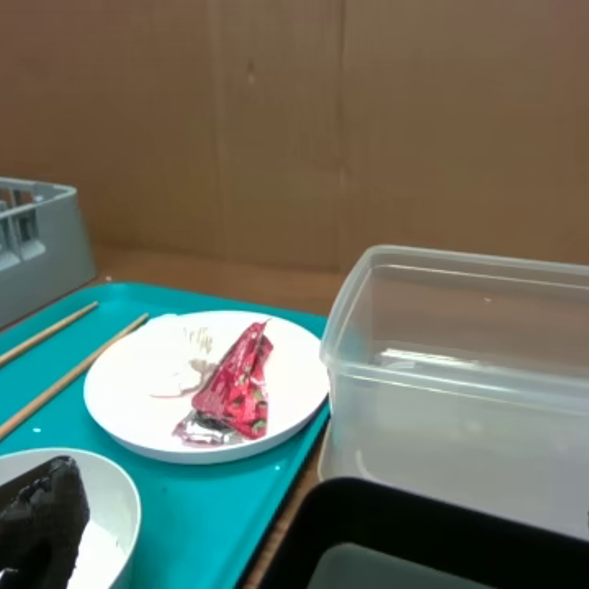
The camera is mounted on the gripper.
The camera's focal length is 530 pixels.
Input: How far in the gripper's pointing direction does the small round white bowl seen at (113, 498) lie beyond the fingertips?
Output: ~13.6cm.
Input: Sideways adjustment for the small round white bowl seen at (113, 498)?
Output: 11.8cm left.
